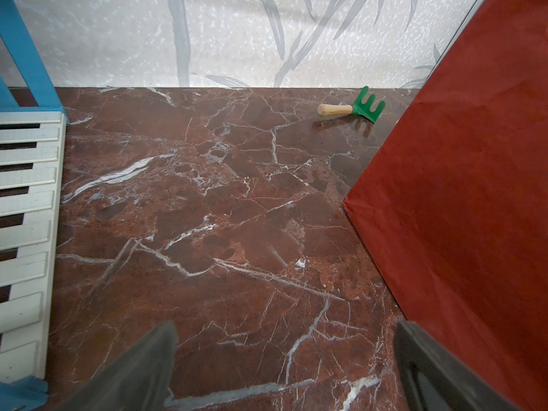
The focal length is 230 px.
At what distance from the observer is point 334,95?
54.2cm

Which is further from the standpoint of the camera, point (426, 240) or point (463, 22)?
point (463, 22)

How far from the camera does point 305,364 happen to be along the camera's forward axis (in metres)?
0.195

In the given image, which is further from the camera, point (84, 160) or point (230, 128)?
point (230, 128)

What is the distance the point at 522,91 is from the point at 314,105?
0.381 metres

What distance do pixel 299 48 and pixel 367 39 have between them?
201mm

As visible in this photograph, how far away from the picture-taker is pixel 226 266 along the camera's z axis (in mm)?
232

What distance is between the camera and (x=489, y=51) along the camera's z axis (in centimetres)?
15.3

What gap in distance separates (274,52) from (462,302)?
0.504 meters

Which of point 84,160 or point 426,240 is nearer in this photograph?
point 426,240

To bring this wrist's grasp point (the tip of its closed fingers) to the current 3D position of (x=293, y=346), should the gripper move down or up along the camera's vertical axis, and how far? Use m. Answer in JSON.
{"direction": "down", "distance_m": 0.065}

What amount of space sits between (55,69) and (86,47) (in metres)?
0.055

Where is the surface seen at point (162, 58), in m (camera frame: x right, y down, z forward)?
(-0.191, -0.237, 0.404)

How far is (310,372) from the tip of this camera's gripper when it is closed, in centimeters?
12.8

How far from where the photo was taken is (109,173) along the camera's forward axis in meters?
0.272

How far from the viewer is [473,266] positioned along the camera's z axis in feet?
0.589

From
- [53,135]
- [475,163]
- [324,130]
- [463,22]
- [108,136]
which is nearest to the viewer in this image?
[475,163]

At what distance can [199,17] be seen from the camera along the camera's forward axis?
1.274ft

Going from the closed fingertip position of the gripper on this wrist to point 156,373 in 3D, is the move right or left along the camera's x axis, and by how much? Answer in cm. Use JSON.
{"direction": "left", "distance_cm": 4.7}

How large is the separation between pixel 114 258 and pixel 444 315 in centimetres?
30.5

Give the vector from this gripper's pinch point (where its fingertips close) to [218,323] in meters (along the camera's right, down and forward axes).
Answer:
(-0.052, 0.045, 0.105)

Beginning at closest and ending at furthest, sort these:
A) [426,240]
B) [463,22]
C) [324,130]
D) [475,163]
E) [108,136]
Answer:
[475,163]
[426,240]
[108,136]
[324,130]
[463,22]

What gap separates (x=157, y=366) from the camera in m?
0.086

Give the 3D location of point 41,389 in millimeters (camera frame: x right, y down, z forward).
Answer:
(-143, 107, 150)

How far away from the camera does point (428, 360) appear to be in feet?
0.234

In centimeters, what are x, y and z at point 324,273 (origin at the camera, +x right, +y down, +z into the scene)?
(5.5, 7.0, 25.0)

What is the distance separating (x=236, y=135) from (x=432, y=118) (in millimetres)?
264
